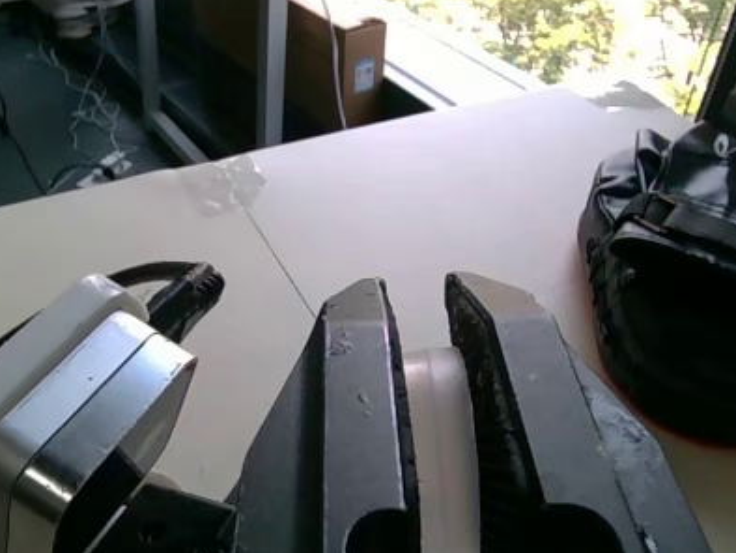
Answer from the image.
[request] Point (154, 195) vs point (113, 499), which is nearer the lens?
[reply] point (113, 499)
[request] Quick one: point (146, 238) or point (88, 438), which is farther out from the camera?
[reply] point (146, 238)
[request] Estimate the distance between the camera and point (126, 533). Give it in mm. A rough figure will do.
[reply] 155 millimetres
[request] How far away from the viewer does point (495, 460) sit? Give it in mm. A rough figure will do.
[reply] 69 millimetres
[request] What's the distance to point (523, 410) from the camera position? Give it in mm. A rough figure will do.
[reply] 68 millimetres
